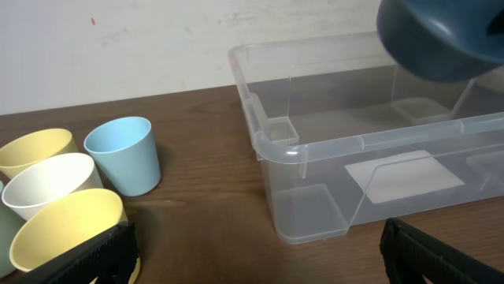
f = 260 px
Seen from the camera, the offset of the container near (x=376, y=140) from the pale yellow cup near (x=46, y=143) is 13.9 inches right, 0.1 inches up and 5.3 inches back.
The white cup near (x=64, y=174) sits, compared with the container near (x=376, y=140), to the left in the photo.
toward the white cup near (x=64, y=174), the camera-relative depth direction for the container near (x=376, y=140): farther
